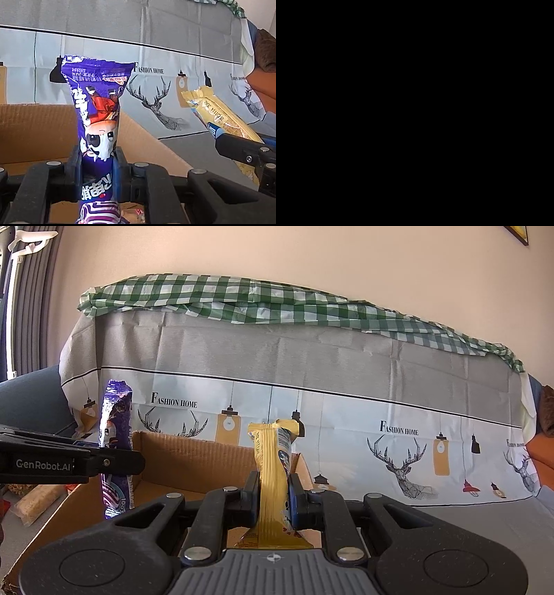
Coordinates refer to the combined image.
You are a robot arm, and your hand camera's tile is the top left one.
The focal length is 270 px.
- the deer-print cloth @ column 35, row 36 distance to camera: 55.7 cm
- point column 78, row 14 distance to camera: 62.3 cm
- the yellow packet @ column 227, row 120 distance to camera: 21.3 cm
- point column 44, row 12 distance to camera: 55.9 cm
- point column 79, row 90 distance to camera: 12.1 cm
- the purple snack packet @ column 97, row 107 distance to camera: 12.1 cm
